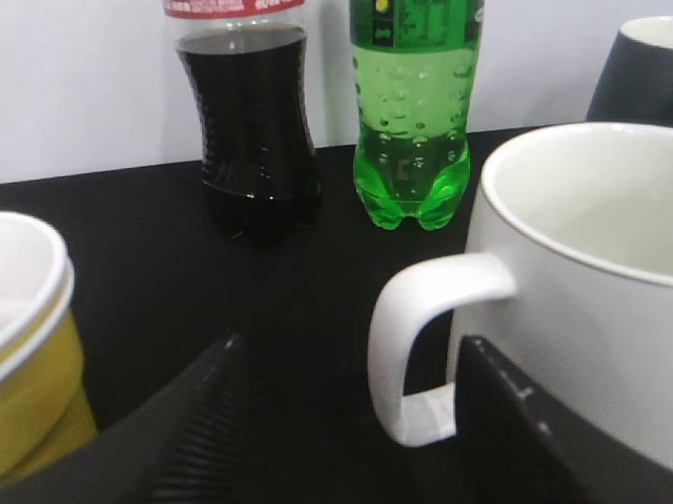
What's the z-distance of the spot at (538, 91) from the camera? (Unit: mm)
~363 millimetres.
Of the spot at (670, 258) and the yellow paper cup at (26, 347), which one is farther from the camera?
The spot at (670, 258).
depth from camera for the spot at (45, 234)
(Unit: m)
~0.140 metres.
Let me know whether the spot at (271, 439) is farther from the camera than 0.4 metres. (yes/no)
No.
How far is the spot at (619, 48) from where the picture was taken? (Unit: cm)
~26.2 centimetres.
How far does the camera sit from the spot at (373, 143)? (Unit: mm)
~260 millimetres.
